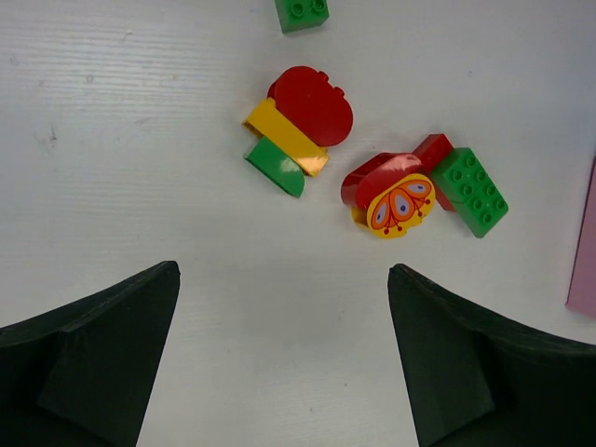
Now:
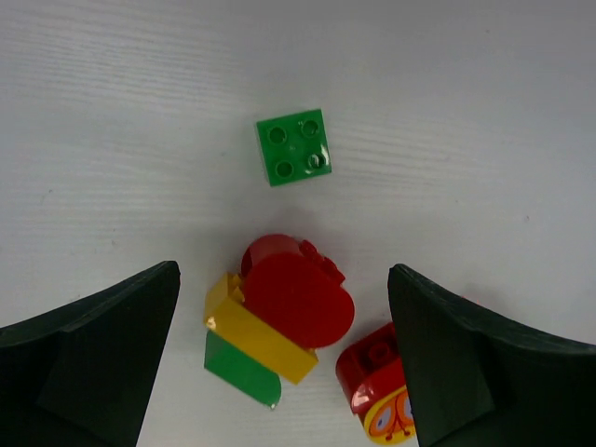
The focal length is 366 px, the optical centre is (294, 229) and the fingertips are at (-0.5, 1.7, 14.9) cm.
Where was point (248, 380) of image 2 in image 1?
[278, 171]
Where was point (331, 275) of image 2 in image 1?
[335, 91]
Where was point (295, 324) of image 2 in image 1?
[311, 124]
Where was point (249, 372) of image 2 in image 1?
[279, 164]
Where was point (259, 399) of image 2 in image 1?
[287, 190]
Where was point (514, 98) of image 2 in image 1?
out of view
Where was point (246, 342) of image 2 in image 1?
[276, 136]
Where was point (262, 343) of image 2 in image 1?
[287, 137]
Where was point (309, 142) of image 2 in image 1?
out of view
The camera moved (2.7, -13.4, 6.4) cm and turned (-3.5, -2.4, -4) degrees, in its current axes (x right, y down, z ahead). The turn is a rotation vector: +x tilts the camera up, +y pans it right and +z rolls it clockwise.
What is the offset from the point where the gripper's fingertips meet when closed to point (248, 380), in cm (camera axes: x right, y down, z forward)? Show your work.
In image 1: (278, 171)
Lens distortion: small
Without the rotation = (278, 171) rotated by (3.5, 2.4, 4) degrees = (298, 147)
Disparity in y = 147 - 380 = -233 px
Pixels from centre = 147 - 229 = -82 px
Depth = (focal length × move down - pixels from centre × move ahead) / disparity = (366 × (-13.4) - (-82) × 6.4) / (-233) = (-4904.4 - (-524.8)) / (-233) = -4379.6 / (-233) = 18.8 cm
Right of the camera = (x - centre x) × depth / focal length = (248 - 294) × 18.8 / 366 = -2.4 cm
Down from the camera = (y - centre y) × depth / focal length = (380 - 229) × 18.8 / 366 = 7.8 cm
From the fingertips = (right, down, depth) - fingertips = (-2.4, 7.8, 18.8) - (-0.5, 1.7, 14.9) = (-1.9, 6.1, 3.9) cm
If I closed now, would that point be between the fingertips? no
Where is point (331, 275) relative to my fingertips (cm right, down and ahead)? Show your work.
In image 1: (335, 91)
Lens distortion: small
Without the rotation = (335, 91) rotated by (3.5, 2.4, 4) degrees = (362, 68)
Disparity in y = 68 - 275 = -207 px
Pixels from centre = 68 - 229 = -161 px
Depth = (focal length × move down - pixels from centre × move ahead) / disparity = (366 × (-13.4) - (-161) × 6.4) / (-207) = (-4904.4 - (-1030.4)) / (-207) = -3874 / (-207) = 18.7 cm
Right of the camera = (x - centre x) × depth / focal length = (331 - 294) × 18.7 / 366 = 1.9 cm
Down from the camera = (y - centre y) × depth / focal length = (275 - 229) × 18.7 / 366 = 2.4 cm
From the fingertips = (right, down, depth) - fingertips = (1.9, 2.4, 18.7) - (-0.5, 1.7, 14.9) = (2.4, 0.7, 3.8) cm
If I closed now, would that point be between the fingertips? no
